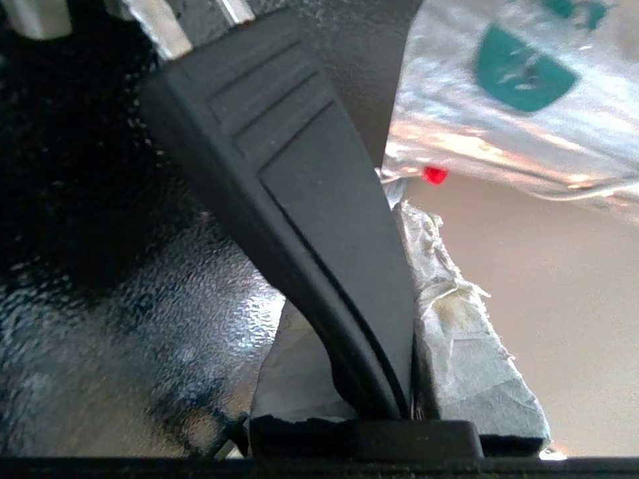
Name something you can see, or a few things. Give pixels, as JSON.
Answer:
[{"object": "case handle", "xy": [307, 219]}]

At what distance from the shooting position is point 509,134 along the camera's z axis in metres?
0.380

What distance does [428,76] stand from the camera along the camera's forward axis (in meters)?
0.362

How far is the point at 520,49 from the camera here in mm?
344

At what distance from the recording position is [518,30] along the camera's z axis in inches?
13.41

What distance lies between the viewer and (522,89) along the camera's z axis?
358 millimetres
